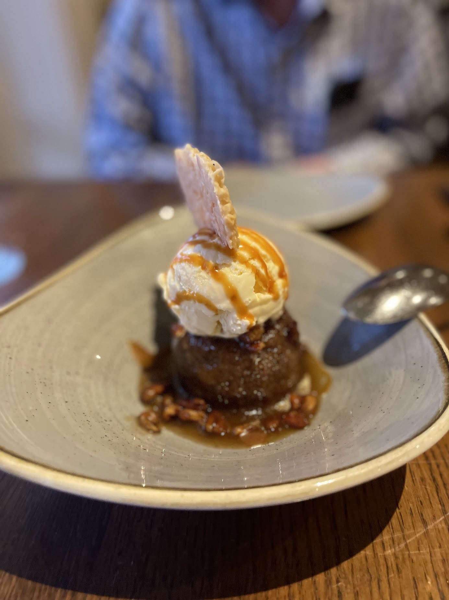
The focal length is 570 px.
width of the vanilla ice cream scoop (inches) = 2.3
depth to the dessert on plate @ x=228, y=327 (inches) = 10.8
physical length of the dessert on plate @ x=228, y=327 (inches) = 5.8
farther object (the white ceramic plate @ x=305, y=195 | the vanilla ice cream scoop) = white ceramic plate
